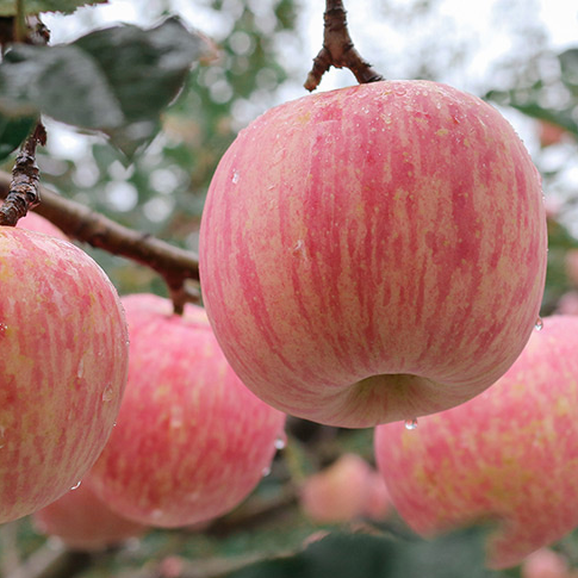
Checking the blurred apple in background located at (x=523, y=445) against the ripe apple located at (x=373, y=253), the farther from the camera turns out to be the blurred apple in background.
The ripe apple located at (x=373, y=253) is roughly 3 inches across.
The depth of the tree branch located at (x=50, y=206) is 13 inches.
The 3D distance between the tree branch located at (x=50, y=206) and the ripe apple located at (x=373, y=253) comes to 5 inches.
